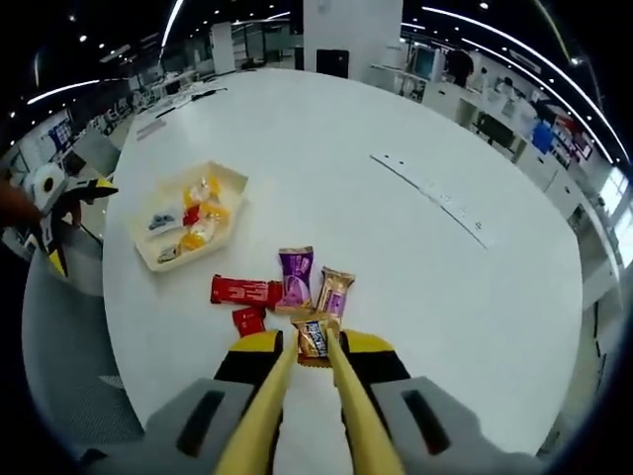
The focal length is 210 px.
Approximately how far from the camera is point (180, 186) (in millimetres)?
324

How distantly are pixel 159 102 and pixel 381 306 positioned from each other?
166.0 cm

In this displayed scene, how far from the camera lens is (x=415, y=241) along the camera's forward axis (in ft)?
0.90

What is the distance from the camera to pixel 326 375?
178mm

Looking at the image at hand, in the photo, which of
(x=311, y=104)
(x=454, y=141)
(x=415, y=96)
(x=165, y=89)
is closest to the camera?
(x=454, y=141)

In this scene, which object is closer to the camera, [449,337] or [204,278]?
[449,337]

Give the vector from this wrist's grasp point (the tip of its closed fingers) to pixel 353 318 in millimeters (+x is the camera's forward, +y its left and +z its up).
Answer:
(87, -33, -31)

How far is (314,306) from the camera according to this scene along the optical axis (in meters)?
0.22

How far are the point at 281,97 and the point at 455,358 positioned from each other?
881 millimetres

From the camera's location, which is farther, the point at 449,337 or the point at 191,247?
the point at 191,247

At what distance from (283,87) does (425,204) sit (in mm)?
838

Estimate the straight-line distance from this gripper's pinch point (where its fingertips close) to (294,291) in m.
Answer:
0.09

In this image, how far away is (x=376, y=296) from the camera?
0.23 metres

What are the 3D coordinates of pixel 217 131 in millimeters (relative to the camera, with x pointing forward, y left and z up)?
(488, 273, 308)

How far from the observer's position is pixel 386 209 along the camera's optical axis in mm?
310

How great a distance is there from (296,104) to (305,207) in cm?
49.9

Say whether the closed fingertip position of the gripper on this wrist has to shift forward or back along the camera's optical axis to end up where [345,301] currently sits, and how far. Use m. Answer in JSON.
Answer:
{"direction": "forward", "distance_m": 0.085}

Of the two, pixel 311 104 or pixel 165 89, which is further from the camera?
pixel 165 89

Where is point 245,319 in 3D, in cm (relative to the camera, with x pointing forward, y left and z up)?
(20.3, 7.2, -8.4)

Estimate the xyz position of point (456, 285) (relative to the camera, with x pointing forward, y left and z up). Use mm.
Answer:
(232, -196, -62)

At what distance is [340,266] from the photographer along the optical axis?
252mm

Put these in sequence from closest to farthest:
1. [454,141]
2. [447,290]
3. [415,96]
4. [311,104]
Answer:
[447,290] → [454,141] → [311,104] → [415,96]

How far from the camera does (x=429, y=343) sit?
19.1 centimetres

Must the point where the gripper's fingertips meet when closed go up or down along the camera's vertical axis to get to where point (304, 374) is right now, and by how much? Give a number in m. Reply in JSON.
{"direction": "down", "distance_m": 0.080}

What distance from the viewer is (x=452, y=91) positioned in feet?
4.26

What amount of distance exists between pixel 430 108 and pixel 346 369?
2.38 meters

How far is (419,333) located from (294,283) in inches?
6.15
